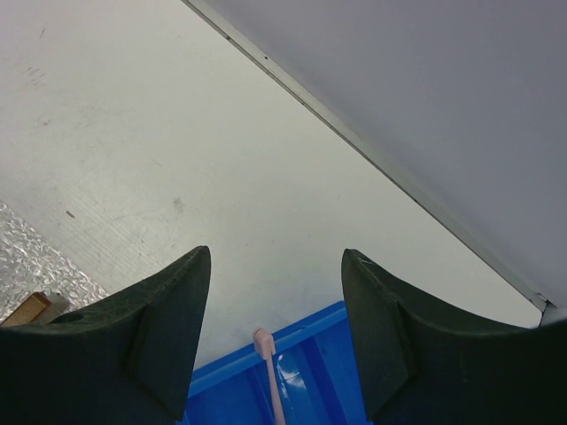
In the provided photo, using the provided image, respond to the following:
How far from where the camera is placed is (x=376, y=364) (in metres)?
0.097

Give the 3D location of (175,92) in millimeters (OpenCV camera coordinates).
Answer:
(-155, -174, 509)

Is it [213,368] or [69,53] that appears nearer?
[213,368]

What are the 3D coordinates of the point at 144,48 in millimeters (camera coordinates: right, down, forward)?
(-202, -241, 510)

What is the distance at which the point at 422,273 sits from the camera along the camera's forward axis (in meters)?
0.570

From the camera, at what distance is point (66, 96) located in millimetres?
457

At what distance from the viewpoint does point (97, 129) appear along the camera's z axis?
460 millimetres

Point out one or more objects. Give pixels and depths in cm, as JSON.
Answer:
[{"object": "pink toothbrush", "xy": [268, 363], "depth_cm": 37.3}, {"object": "blue bin", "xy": [323, 359], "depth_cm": 44.1}]

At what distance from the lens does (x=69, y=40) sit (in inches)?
18.78

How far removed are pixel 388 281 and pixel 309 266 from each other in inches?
16.17

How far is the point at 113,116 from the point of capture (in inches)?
18.55

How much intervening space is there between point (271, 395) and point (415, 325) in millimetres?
371

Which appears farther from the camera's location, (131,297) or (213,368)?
(213,368)

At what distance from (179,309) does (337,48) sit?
1.661 ft

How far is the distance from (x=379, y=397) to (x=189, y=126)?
1.547 feet

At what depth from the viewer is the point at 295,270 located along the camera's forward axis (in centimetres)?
50.1

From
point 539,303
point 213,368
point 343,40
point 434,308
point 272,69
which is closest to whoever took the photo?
point 434,308

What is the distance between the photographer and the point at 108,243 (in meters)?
0.432
